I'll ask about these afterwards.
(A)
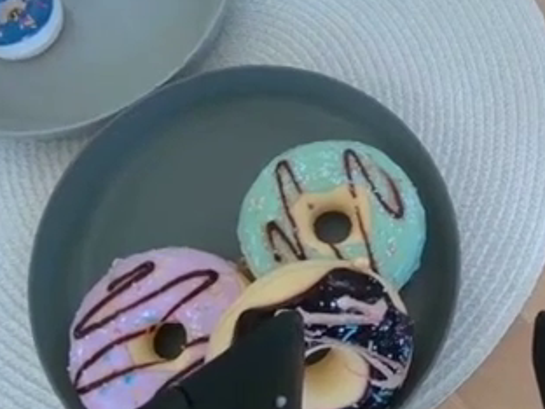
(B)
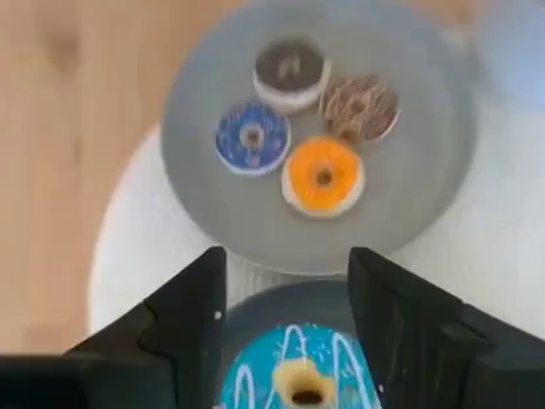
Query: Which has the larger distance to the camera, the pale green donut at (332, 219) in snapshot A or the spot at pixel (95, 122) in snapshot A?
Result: The spot at pixel (95, 122) in snapshot A.
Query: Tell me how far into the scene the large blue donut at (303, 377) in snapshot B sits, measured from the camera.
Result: Around 20.3cm.
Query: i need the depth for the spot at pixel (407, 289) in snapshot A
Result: Around 24.4cm.
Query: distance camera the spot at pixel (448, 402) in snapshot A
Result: Around 23.9cm.
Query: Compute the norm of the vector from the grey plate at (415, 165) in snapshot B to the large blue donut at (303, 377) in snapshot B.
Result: Around 14.3cm.
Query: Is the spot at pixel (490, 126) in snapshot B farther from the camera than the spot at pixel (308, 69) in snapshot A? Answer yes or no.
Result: No.
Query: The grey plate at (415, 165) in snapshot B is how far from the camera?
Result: Around 26.7cm.
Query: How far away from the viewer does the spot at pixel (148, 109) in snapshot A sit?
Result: Around 30.2cm.
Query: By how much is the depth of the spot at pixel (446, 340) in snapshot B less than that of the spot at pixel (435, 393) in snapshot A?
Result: 17.5cm.
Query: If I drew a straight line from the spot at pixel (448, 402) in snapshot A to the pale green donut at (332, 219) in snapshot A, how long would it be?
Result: Around 9.8cm.
